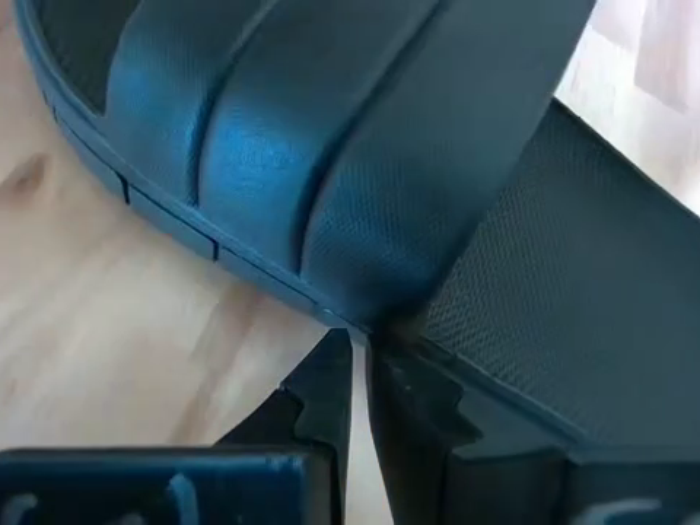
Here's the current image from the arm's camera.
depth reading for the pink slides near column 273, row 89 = pink slides not visible
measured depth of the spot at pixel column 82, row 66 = 112 millimeters
